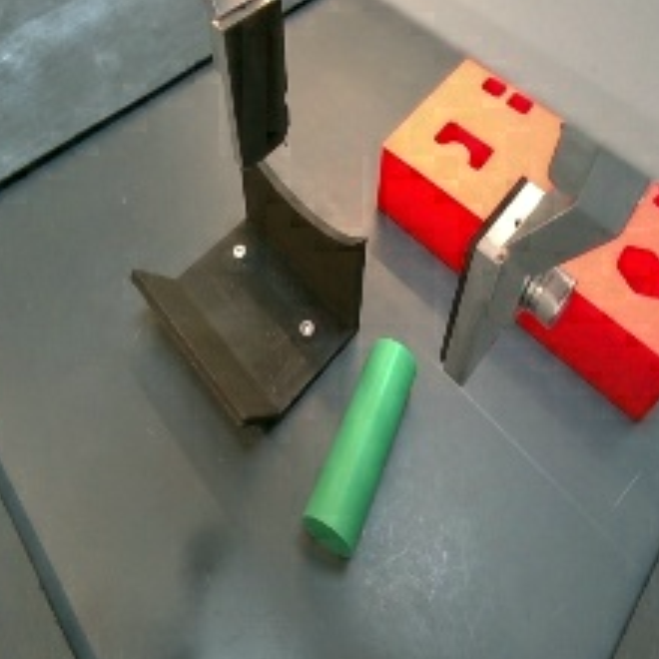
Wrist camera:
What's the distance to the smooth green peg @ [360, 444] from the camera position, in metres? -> 0.271 m
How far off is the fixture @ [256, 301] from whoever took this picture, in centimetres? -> 34.4 cm
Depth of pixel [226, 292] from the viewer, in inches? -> 13.7 in
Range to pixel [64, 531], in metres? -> 0.277 m
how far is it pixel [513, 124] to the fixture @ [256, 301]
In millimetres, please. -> 230 mm
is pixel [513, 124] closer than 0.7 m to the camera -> yes
